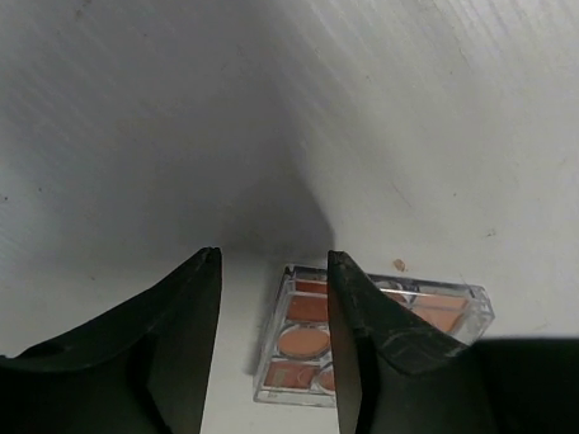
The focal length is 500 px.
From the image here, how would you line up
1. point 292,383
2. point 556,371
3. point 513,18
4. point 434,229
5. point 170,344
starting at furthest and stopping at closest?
point 292,383, point 434,229, point 513,18, point 170,344, point 556,371

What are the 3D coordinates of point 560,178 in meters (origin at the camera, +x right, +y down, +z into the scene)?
(0.077, -0.011, 0.141)

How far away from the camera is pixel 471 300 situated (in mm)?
173

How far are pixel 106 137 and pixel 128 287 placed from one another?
57 millimetres

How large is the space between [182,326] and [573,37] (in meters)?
0.109

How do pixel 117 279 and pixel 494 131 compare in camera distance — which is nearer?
pixel 494 131

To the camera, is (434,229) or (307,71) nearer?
(307,71)

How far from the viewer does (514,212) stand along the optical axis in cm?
14.8

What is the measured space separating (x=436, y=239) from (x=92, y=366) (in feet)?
0.382

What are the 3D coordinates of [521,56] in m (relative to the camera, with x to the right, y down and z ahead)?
(0.055, -0.038, 0.116)

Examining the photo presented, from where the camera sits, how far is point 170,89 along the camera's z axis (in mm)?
119

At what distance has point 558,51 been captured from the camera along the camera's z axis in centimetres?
11.6

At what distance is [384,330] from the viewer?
0.281 feet

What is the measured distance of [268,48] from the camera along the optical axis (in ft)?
0.372

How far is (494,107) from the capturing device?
0.125 metres

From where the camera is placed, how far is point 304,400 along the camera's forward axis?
0.691 feet

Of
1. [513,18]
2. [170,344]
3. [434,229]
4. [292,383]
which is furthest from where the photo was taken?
[292,383]

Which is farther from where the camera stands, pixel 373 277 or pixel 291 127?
pixel 373 277

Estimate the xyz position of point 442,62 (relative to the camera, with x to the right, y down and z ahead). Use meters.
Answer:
(0.036, -0.037, 0.117)

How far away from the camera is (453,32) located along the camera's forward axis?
0.368 feet

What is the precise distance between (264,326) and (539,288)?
96 mm
